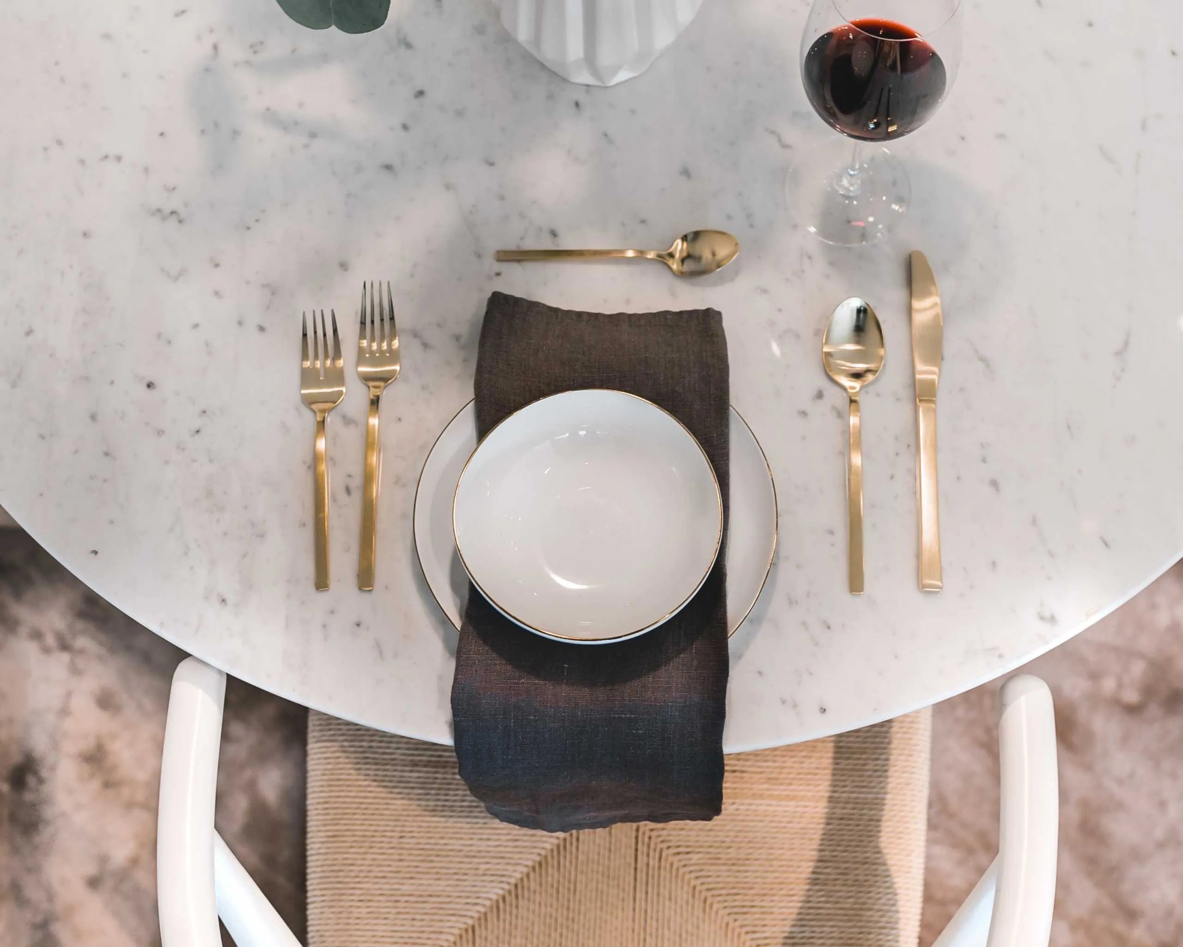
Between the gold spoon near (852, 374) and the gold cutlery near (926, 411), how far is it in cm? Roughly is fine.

6

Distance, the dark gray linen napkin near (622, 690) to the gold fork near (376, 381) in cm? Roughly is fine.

29

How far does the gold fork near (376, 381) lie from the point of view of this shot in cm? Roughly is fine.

108

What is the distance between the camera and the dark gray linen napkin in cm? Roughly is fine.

99

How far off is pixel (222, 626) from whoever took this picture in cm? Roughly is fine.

103

